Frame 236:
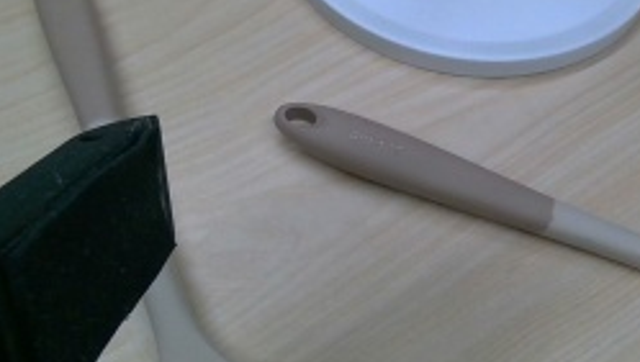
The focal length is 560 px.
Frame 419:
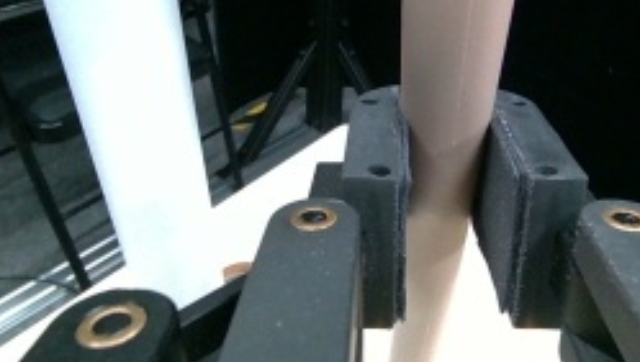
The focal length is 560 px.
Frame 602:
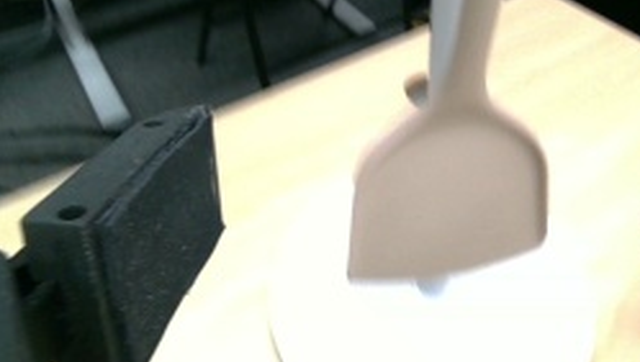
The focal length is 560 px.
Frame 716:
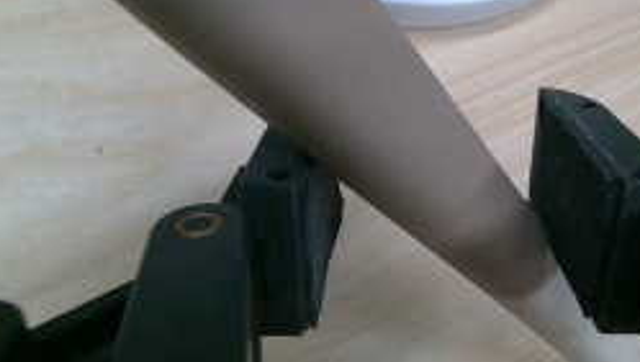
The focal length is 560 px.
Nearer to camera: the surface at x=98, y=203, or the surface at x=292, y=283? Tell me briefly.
The surface at x=292, y=283, I think.
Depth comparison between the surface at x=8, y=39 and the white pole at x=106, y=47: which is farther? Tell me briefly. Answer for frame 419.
Probably the surface at x=8, y=39.
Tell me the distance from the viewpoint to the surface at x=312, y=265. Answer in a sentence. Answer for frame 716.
The surface at x=312, y=265 sits about 3.3 in away.
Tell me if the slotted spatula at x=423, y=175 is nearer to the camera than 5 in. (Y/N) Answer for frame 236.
N
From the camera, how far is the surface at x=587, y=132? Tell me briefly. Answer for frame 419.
Roughly 47.3 in from the viewpoint.
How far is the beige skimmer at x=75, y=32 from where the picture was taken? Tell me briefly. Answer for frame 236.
10.3 in or so.
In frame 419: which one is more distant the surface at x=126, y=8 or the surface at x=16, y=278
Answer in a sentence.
The surface at x=16, y=278 is more distant.
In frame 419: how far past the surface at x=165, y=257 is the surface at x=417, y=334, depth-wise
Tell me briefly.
0.9 in behind.
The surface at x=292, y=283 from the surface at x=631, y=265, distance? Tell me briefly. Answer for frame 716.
About 1.9 in.
